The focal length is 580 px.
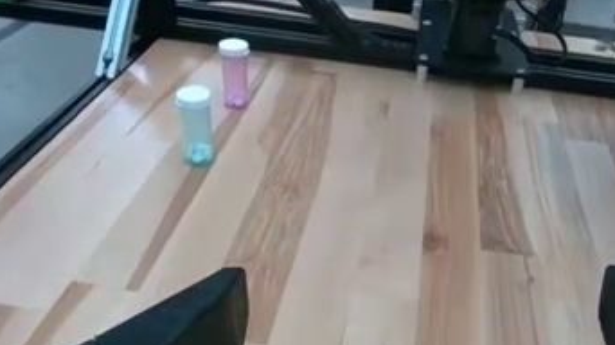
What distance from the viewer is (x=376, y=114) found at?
580 mm

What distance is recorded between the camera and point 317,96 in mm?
608

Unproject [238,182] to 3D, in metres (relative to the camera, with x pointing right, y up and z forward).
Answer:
(-0.054, -0.008, 0.480)

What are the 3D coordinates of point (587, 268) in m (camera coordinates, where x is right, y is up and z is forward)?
(0.205, -0.070, 0.403)

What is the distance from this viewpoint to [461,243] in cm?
42.4

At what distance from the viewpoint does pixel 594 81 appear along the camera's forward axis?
625 mm

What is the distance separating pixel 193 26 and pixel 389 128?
0.928 feet

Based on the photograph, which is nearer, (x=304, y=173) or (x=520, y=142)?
(x=304, y=173)

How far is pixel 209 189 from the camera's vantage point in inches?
18.49

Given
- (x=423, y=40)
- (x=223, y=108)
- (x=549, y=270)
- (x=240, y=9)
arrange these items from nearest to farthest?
(x=549, y=270) → (x=223, y=108) → (x=423, y=40) → (x=240, y=9)

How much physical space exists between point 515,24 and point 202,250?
0.508 metres

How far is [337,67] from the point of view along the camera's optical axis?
0.662 m

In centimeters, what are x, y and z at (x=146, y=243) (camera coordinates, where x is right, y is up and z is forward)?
(-11.0, -5.0, 41.8)

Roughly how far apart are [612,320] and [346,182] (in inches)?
15.33

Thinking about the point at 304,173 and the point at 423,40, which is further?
the point at 423,40

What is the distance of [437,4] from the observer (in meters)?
0.756

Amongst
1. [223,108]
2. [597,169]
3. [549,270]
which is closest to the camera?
[549,270]

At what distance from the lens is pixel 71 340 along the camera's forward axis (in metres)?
0.349

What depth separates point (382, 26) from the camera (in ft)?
2.356

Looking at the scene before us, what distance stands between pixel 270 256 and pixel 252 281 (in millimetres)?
26

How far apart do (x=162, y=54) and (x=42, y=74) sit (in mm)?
2013

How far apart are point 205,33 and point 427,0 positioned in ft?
0.961

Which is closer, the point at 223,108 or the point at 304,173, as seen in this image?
the point at 304,173
